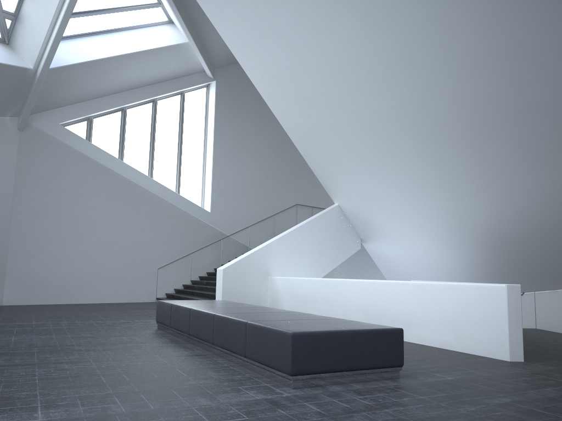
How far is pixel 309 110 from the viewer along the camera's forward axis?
13155mm

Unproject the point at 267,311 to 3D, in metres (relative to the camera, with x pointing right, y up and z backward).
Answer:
(-0.22, -1.59, -7.64)

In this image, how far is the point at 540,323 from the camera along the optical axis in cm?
1173

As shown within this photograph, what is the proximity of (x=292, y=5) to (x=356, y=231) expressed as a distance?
1012 centimetres

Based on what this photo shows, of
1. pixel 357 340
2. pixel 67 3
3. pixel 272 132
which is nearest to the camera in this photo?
pixel 357 340

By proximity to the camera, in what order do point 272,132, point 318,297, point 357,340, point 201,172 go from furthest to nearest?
point 272,132
point 201,172
point 318,297
point 357,340

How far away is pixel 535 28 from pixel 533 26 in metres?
0.04

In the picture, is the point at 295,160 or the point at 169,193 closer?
the point at 169,193

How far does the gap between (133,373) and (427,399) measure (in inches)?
126

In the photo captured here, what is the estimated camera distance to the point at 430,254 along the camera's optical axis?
1492 cm

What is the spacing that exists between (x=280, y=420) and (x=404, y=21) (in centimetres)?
664

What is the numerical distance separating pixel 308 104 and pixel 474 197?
16.1ft

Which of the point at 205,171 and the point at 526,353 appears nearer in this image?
the point at 526,353

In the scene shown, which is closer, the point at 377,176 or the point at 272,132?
the point at 377,176

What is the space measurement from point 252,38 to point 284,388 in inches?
379

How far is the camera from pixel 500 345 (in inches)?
279

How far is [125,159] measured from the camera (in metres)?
18.9

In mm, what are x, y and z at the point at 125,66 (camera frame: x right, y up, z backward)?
(-5486, 5080, -17161)

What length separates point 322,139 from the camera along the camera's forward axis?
1404 cm

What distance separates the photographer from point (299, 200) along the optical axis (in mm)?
24492

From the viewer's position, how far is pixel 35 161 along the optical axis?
52.7 feet

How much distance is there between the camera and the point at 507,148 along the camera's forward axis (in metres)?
8.63

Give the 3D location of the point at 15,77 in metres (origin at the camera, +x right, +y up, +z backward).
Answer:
(-7.59, 3.81, -13.93)
